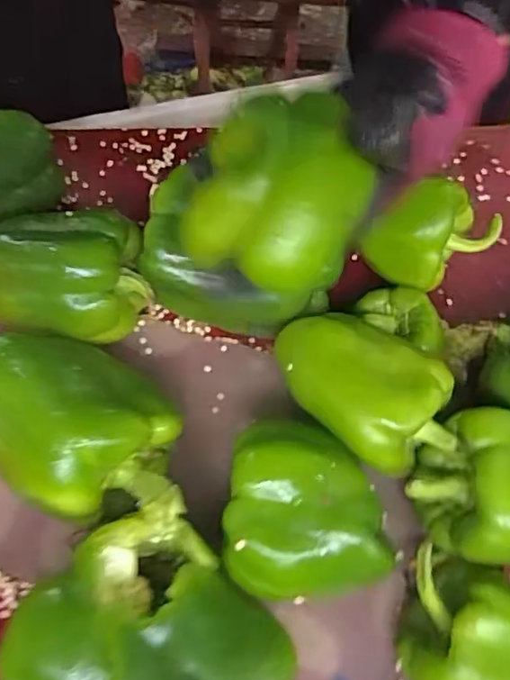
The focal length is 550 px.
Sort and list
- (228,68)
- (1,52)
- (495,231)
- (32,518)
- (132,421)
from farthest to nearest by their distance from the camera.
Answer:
(228,68), (1,52), (495,231), (32,518), (132,421)

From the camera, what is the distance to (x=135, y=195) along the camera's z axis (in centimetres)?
43.5

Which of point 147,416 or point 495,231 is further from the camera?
point 495,231

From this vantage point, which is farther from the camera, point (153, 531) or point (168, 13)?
point (168, 13)

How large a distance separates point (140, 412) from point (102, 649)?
11.2 centimetres

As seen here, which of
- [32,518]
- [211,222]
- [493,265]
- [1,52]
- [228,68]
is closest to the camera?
[211,222]

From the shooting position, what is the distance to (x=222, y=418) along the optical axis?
361 mm

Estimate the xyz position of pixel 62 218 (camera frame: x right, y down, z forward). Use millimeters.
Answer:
(-119, -75, 342)

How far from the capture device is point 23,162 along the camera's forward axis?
1.239ft

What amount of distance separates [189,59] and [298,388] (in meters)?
0.886

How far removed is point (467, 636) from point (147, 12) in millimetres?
1059

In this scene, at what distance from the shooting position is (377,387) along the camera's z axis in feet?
0.950

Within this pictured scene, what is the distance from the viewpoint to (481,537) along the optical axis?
0.272 meters

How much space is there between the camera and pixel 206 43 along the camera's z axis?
851 mm

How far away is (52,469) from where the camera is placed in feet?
0.887

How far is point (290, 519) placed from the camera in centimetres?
26.8

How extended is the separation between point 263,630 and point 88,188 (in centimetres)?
33.7

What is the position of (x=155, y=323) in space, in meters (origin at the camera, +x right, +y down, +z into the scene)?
(-0.070, -0.011, 0.386)

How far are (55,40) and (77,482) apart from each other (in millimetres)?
461

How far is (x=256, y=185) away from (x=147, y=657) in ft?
0.652

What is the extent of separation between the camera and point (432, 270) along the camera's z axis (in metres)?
0.363

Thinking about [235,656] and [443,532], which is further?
[443,532]

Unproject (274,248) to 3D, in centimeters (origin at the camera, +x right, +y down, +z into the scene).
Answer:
(0.7, -3.5, 20.7)
